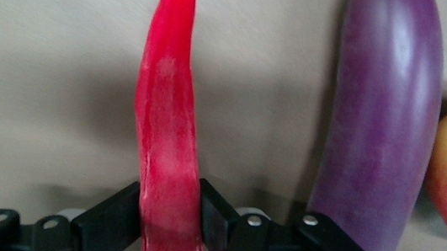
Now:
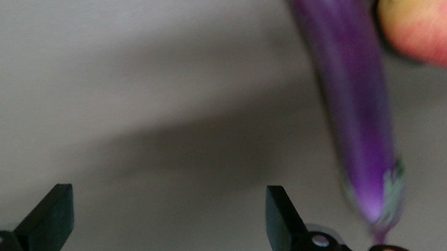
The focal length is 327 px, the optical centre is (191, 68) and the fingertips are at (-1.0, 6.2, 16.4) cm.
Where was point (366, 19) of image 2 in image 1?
[430, 138]
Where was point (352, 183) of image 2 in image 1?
out of view
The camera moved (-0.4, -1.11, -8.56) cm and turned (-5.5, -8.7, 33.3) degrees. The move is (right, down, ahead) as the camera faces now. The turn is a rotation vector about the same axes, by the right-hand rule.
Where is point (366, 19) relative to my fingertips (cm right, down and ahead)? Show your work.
Match in image 1: (430, 138)
Lens distortion: small
Without the rotation = (430, 138) rotated by (5.5, 8.7, -33.3) degrees = (505, -63)
Shift in x = 505 - 366 = 139 px
Pixels from centre = 505 - 191 = 314 px
Depth = (focal length * move right - pixels from centre * move ahead) / shift = (327 * (-0.4) - 314 * (-8.56)) / 139 = (-130.8 - (-2687.84)) / 139 = 2557.04 / 139 = 18.4 cm
Right of the camera ≈ 10.0 cm
Down from the camera ≈ -2.8 cm
Offset = (right, down, depth) - fingertips = (10.0, -2.8, 18.4) - (-1.0, 6.2, 16.4) = (11.0, -9.0, 2.0) cm
Would the fingertips close on that exact spot? no
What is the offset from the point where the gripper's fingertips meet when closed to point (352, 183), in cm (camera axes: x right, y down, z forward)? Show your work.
Match in image 1: out of view, so can't triangulate
Depth by eye ≈ 21.7 cm
Right of the camera = (x - centre x) * depth / focal length = (352 - 191) * 21.7 / 327 = 10.7 cm
Down from the camera = (y - centre y) * depth / focal length = (183 - 68) * 21.7 / 327 = 7.6 cm
Offset = (right, down, depth) - fingertips = (10.7, 7.6, 21.7) - (-1.0, 6.2, 16.4) = (11.7, 1.4, 5.3) cm
Would the fingertips close on that exact spot? no
